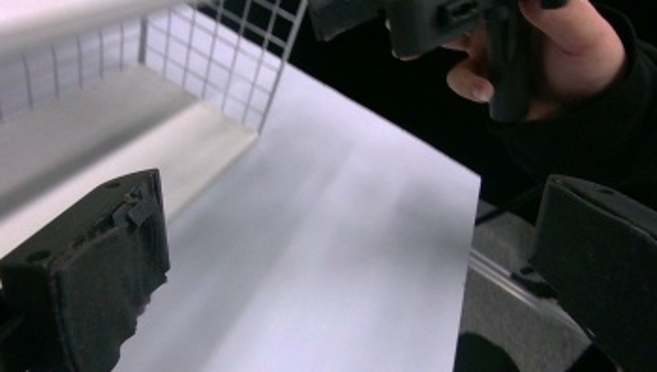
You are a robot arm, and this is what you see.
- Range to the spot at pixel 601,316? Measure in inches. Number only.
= 3.0
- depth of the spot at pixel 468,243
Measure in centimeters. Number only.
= 45.2
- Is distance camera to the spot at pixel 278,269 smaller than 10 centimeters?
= no
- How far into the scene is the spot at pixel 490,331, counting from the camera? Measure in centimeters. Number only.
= 120.3
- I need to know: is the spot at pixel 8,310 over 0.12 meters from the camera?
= no
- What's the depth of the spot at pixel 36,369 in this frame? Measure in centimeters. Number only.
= 6.1
